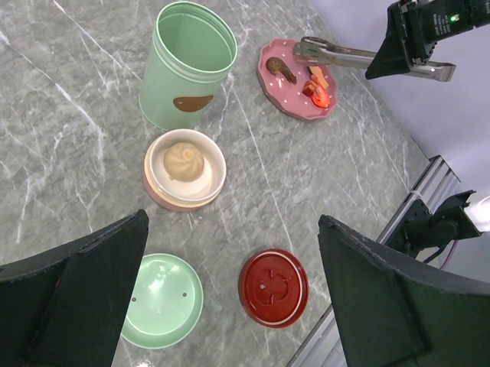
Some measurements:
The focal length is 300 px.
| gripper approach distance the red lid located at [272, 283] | 3.9 inches. |
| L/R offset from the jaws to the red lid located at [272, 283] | 2.0 inches right. |
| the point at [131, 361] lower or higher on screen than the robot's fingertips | Lower. |
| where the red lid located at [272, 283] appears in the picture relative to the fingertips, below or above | Below. |
